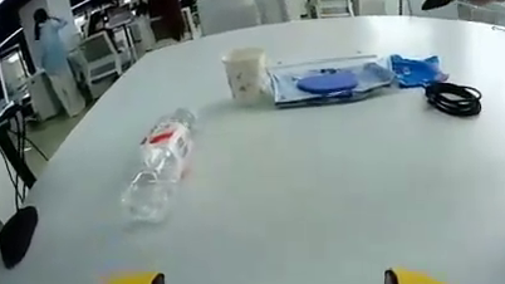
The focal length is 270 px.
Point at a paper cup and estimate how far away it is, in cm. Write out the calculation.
Position in the image: (244, 73)
Endpoints: (227, 80), (268, 73)
Size in pixels = sqrt((268 - 227)**2 + (80 - 73)**2) = 42 px
Real size ~ 6.4 cm
Depth = focal length * real size / size in pixels = 270 * 6.4 / 42 = 41.1 cm
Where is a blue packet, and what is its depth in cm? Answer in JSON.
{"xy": [415, 68], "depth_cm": 45.3}
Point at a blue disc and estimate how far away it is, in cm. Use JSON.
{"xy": [327, 82], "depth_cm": 44.0}
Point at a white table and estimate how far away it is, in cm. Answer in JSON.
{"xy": [292, 224], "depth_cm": 23.3}
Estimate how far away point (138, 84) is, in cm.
64.8
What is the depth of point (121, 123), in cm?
46.4
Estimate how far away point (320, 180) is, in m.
0.272
